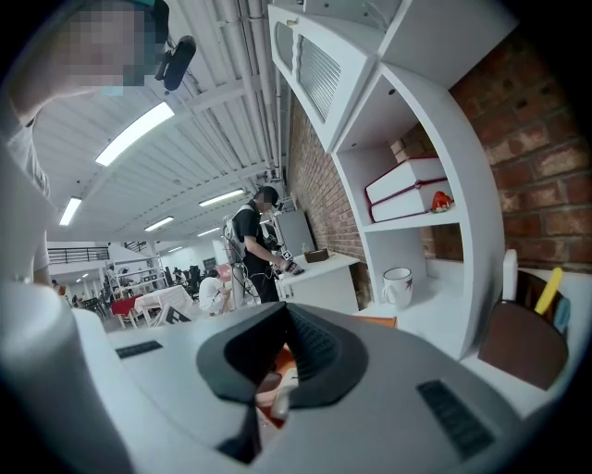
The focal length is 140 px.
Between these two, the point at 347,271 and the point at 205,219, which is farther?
the point at 205,219

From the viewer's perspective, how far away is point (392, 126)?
0.26 m

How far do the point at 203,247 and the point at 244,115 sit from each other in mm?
3657

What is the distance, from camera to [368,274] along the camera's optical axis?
95.3 centimetres

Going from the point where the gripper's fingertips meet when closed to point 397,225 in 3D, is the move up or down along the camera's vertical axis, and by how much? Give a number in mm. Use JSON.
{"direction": "up", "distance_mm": 74}

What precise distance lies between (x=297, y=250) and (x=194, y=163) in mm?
2499

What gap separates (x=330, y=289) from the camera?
99.9 cm

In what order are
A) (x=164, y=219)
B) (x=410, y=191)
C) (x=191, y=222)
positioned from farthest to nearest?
(x=191, y=222) > (x=164, y=219) > (x=410, y=191)

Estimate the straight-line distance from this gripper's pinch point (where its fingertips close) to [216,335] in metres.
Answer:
0.06

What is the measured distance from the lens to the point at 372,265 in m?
0.36

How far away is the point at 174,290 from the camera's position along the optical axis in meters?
2.00

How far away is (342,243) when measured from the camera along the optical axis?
1305mm

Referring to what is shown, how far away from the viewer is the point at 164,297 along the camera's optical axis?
5.550ft

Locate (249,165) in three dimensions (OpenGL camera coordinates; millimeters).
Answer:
(-879, 1642, -2991)

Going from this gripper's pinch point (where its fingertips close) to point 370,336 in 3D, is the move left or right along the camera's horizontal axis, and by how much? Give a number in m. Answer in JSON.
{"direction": "right", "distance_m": 0.047}

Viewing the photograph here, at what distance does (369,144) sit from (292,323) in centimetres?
48.7

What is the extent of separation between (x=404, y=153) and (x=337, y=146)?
31.2 cm

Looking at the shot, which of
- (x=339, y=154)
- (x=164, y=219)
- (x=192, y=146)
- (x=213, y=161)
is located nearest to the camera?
(x=339, y=154)

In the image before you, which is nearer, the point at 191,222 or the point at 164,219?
the point at 164,219

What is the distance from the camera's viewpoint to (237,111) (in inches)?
59.01

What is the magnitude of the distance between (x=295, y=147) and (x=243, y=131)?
959mm

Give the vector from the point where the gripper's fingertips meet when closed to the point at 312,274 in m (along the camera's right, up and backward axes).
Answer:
(0.198, -0.243, -0.936)

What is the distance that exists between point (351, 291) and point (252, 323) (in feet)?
3.67

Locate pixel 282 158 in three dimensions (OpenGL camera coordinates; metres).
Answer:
(-0.098, 1.642, -2.754)

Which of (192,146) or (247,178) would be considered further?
(247,178)

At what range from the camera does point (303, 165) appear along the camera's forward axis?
1.74m

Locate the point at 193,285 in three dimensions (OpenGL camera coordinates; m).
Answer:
(-2.618, -1.396, -3.385)
